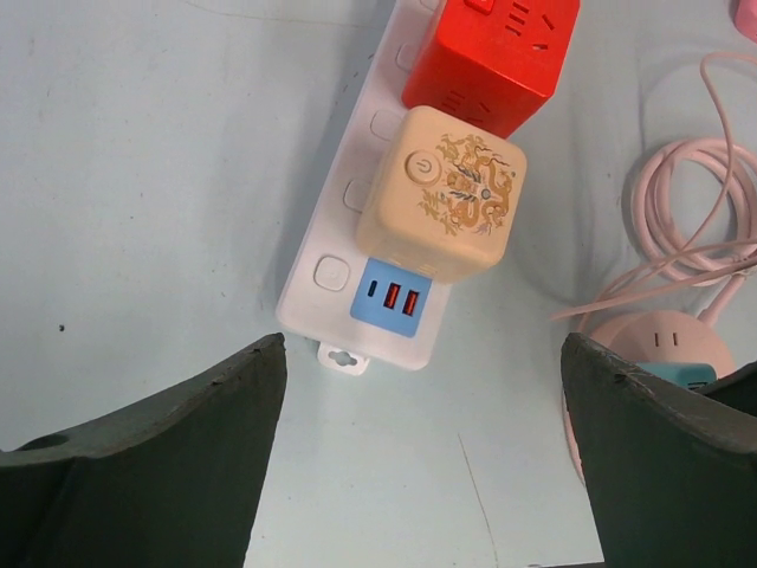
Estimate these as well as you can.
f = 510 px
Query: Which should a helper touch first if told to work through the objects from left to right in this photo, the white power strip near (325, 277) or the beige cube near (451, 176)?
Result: The white power strip.
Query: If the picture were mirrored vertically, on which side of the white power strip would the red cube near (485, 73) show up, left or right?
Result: Right.
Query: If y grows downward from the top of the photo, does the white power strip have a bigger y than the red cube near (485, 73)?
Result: Yes.
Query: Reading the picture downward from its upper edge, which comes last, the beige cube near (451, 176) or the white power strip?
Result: The white power strip.
